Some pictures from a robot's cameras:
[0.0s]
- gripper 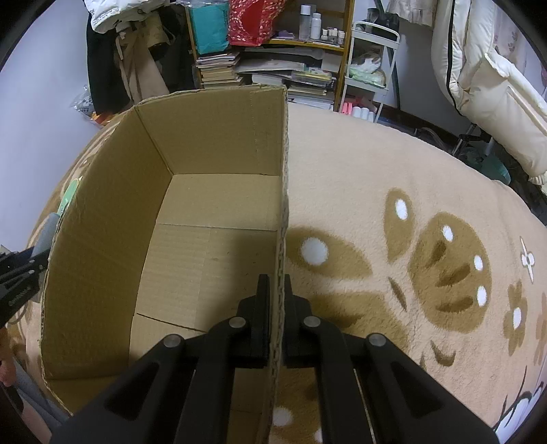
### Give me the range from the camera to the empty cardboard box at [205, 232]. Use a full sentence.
The distance between the lens and the empty cardboard box at [205, 232] is 20.5 cm.

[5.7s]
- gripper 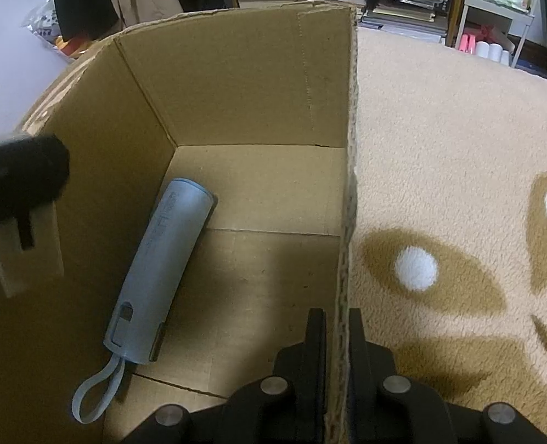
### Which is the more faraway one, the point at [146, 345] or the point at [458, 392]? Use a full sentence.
In this photo, of the point at [146, 345] and the point at [458, 392], the more distant one is the point at [146, 345].

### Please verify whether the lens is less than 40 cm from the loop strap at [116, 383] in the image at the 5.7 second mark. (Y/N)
Y

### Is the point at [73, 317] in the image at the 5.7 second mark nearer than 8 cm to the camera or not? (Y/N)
N

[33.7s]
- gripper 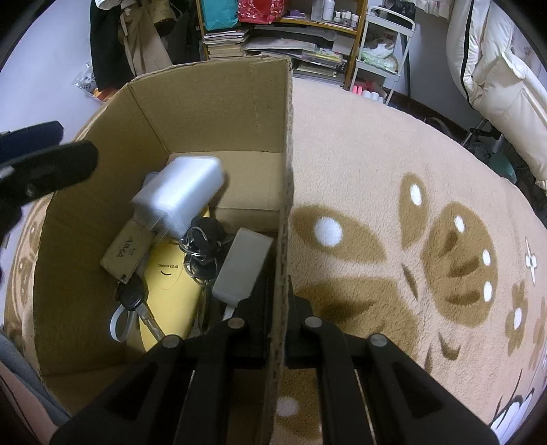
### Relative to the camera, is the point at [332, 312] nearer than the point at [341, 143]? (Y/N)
Y

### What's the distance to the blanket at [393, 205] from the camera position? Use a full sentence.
The distance between the lens and the blanket at [393, 205] is 20.1 cm.

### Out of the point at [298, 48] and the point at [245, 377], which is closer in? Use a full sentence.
In the comparison between the point at [298, 48] and the point at [245, 377], the closer to the camera is the point at [245, 377].

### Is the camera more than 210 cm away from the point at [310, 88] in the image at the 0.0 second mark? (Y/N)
N

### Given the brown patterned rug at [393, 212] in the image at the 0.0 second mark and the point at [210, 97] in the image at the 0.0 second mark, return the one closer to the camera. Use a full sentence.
Of the brown patterned rug at [393, 212] in the image at the 0.0 second mark and the point at [210, 97] in the image at the 0.0 second mark, the shallower in depth is the point at [210, 97] in the image at the 0.0 second mark.

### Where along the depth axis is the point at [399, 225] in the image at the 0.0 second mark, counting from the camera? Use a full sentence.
The point at [399, 225] in the image at the 0.0 second mark is at a depth of 21.3 cm.

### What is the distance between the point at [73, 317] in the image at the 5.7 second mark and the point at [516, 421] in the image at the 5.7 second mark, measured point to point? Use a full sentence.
Measured in 3D, the distance from the point at [73, 317] in the image at the 5.7 second mark to the point at [516, 421] in the image at the 5.7 second mark is 19.6 cm.

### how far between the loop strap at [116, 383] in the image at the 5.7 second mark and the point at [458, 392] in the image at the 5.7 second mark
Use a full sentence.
The Euclidean distance from the loop strap at [116, 383] in the image at the 5.7 second mark to the point at [458, 392] in the image at the 5.7 second mark measures 19.7 cm.

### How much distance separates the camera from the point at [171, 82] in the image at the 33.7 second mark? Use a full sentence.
The depth of the point at [171, 82] in the image at the 33.7 second mark is 13.1 cm.

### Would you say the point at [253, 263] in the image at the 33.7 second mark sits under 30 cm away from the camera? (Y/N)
Y

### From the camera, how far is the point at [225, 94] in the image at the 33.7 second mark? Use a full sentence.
Seen from the camera, the point at [225, 94] in the image at the 33.7 second mark lies at a depth of 14.7 cm.

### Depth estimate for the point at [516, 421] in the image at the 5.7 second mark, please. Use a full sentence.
The range from the camera to the point at [516, 421] in the image at the 5.7 second mark is 5.1 cm.

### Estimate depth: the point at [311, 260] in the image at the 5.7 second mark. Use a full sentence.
The point at [311, 260] in the image at the 5.7 second mark lies at roughly 19.6 cm from the camera.

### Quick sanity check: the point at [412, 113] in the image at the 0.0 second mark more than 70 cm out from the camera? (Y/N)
Y

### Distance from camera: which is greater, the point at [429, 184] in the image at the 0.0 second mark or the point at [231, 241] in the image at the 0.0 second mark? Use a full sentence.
Looking at the point at [429, 184] in the image at the 0.0 second mark and the point at [231, 241] in the image at the 0.0 second mark, the one further back is the point at [429, 184] in the image at the 0.0 second mark.

